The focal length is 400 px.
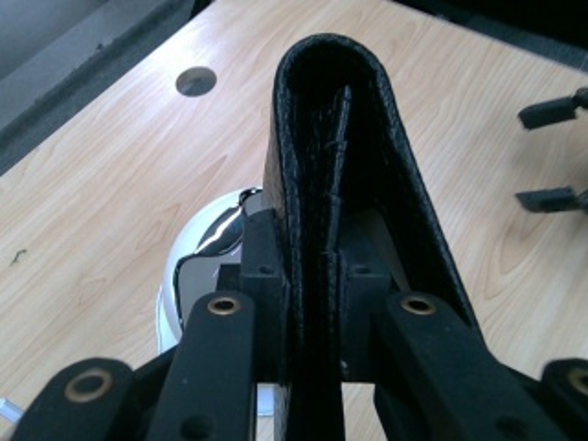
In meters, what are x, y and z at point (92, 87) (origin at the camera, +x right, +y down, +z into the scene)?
(-0.631, -0.418, 1.186)

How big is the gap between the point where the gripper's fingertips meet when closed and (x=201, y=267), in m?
0.140

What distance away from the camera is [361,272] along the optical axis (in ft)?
0.260

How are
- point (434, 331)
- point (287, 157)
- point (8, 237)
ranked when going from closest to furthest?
point (434, 331)
point (287, 157)
point (8, 237)

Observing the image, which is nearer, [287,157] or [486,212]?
[287,157]

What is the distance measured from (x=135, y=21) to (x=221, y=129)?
1170 millimetres

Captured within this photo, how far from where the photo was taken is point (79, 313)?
1.085 ft

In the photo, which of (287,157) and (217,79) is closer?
(287,157)

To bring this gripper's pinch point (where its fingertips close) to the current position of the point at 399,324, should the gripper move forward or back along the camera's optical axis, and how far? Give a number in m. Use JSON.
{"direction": "back", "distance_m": 0.047}

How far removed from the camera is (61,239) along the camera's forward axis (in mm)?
362

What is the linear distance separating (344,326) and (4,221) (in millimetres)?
418

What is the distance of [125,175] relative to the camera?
395 millimetres

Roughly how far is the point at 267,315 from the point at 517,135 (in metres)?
0.425

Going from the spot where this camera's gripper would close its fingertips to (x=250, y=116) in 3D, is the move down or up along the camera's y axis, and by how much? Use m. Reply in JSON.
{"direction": "up", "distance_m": 0.120}

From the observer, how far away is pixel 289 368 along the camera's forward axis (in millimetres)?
79

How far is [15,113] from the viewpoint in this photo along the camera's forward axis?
1137 mm

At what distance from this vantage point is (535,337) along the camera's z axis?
12.93 inches

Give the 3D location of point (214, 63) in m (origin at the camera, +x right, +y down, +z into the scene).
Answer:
(-0.096, -0.189, 0.469)

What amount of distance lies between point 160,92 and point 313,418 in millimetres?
443

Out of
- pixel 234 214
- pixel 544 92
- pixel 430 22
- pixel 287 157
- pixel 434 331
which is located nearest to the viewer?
pixel 434 331

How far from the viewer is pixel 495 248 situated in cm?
36.3

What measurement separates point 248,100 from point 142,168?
140 mm

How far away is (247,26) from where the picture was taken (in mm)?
500

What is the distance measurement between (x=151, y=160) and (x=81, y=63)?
1087mm

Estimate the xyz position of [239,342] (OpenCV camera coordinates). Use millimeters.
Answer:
(-8, 19, 61)

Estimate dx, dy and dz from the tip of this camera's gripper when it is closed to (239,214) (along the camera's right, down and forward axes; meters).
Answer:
(-0.034, -0.010, 0.134)

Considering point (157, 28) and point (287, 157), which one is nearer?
point (287, 157)
